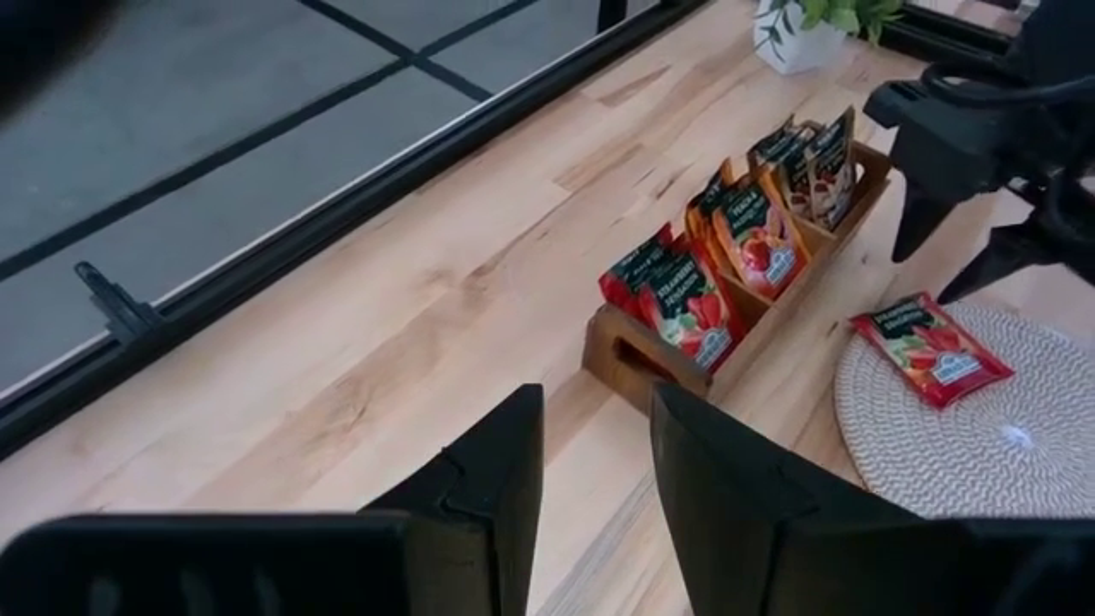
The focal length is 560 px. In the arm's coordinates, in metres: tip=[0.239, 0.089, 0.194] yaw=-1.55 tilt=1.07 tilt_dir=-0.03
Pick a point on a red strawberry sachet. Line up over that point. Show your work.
Red strawberry sachet: at (948, 367)
Spot straight below the gripper: below the picture
Offset right in the picture ≈ 0.244 m
Offset up in the picture ≈ 0.138 m
Picture right, in the arm's axes = (cos(yaw), sin(yaw)) = (cos(-1.55), sin(-1.55)) = (0.021, -1.000)
Picture up, in the arm's axes = (-sin(yaw), cos(yaw)) = (1.000, 0.021)
Move = offset right × picture right + offset up × picture up = 0.244 × (0.021, -1.000) + 0.138 × (1.000, 0.021) = (0.143, -0.241) m
Goal = tip + move = (0.239, 0.089) + (0.143, -0.241) = (0.382, -0.152) m
Distance to move = √(0.143² + (-0.241)²) = 0.280 m
Already lined up (within 0.02 m)? 0.280 ≥ 0.02, so no
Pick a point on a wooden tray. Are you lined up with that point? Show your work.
Wooden tray: at (628, 358)
Spot straight below the gripper: below the picture
Offset right in the picture ≈ 0.044 m
Offset up in the picture ≈ 0.125 m
Picture right, in the arm's axes = (cos(yaw), sin(yaw)) = (cos(-1.55), sin(-1.55)) = (0.021, -1.000)
Picture up, in the arm's axes = (-sin(yaw), cos(yaw)) = (1.000, 0.021)
Move = offset right × picture right + offset up × picture up = 0.044 × (0.021, -1.000) + 0.125 × (1.000, 0.021) = (0.126, -0.041) m
Goal = tip + move = (0.239, 0.089) + (0.126, -0.041) = (0.365, 0.048) m
Distance to move = √(0.126² + (-0.041)²) = 0.133 m
Lined up (within 0.02 m)? 0.133 ≥ 0.02, so no
